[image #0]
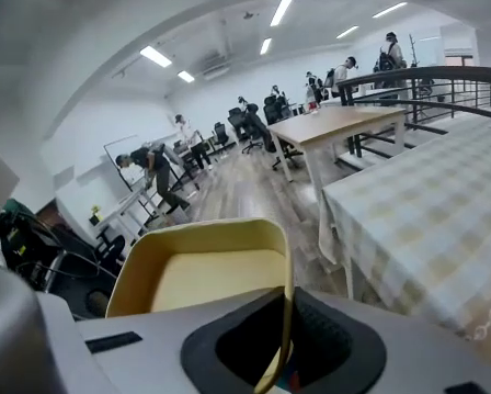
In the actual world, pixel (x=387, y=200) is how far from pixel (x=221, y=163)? 497.1 centimeters
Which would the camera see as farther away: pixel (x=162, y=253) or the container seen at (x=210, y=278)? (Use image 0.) Pixel (x=162, y=253), by depth.
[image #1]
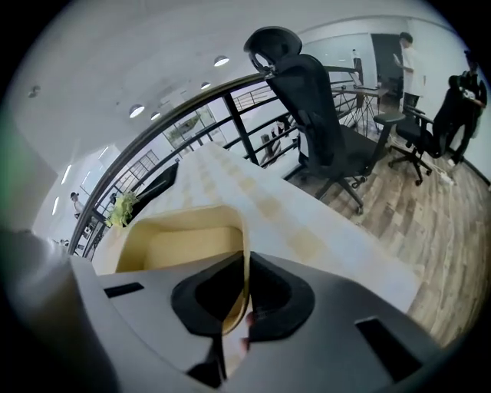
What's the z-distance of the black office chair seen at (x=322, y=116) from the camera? About 37.9 centimeters.
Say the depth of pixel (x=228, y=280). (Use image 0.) I'd say 14.6 centimeters.
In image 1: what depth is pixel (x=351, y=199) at Depth: 83.1 centimeters.
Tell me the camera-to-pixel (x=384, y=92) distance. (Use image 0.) Roughly 151.1 centimeters.
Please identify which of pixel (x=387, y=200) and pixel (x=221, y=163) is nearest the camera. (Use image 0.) It looks like pixel (x=387, y=200) is nearer.
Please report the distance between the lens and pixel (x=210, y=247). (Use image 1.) Estimated at 14.0 centimeters.
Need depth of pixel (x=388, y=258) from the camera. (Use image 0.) That's 17.5 centimeters.
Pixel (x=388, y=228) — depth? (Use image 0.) Looks like 19.7 centimeters.
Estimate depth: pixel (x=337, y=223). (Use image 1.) Estimated at 11.7 centimeters.
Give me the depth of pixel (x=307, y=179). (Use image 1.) Pixel (x=307, y=179) sits about 115.7 centimeters away.
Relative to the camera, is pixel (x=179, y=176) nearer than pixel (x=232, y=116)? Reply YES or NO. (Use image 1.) YES
